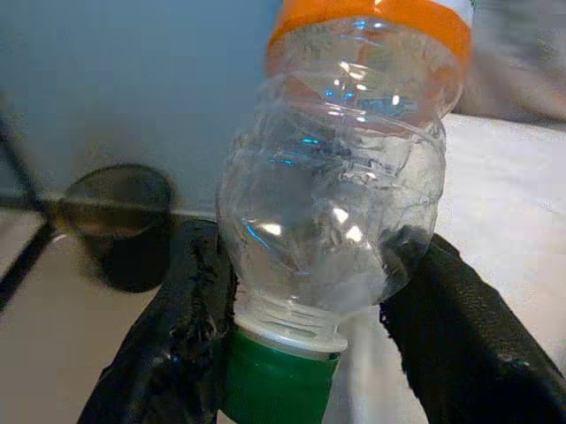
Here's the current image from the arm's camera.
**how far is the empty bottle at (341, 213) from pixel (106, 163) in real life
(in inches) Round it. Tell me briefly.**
The segment joining pixel (106, 163) and the empty bottle at (341, 213) has a length of 40 inches.

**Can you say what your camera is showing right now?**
A clear plastic bottle with a green cap pointing down and an orange and white top is between two black gripper fingers, with a blurry dark round object behind on the left and a white surface on the right.

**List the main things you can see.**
clear plastic bottle, black gripper fingers, dark round object, white surface

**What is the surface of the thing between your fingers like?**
It is clear and shiny, with moulded ridges and curves that catch the light.

